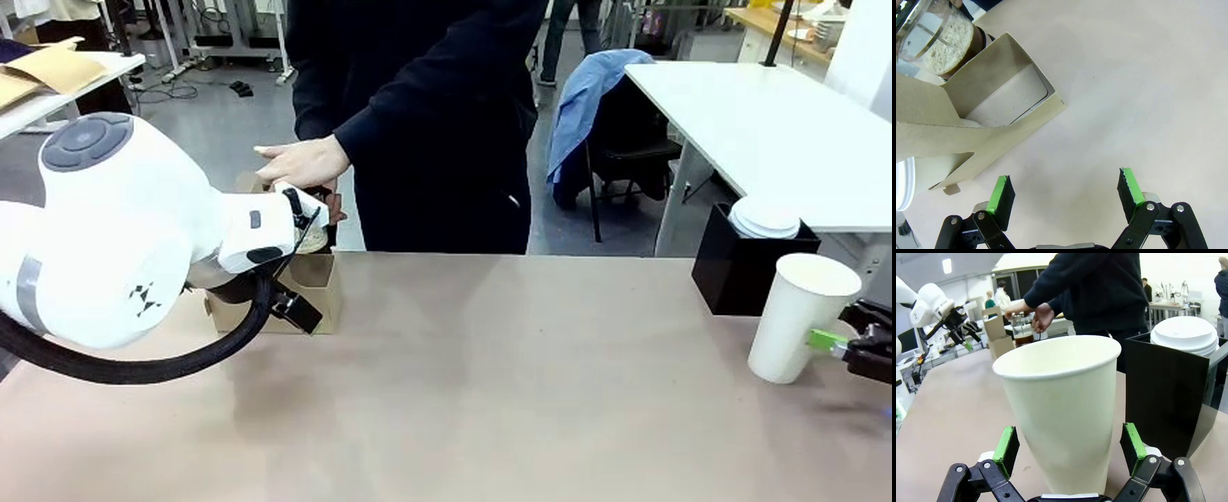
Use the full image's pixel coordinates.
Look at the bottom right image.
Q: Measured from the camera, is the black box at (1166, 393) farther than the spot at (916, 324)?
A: no
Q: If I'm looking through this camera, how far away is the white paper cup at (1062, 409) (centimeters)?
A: It's roughly 9.5 cm from the lens.
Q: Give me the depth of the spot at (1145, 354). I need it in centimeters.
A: It's roughly 19.7 cm from the lens.
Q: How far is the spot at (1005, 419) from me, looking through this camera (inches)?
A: The depth is 14.1 in.
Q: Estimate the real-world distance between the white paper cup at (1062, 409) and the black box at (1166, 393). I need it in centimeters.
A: About 14.8 cm, straight-line.
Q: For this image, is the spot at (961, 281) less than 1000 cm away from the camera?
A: yes
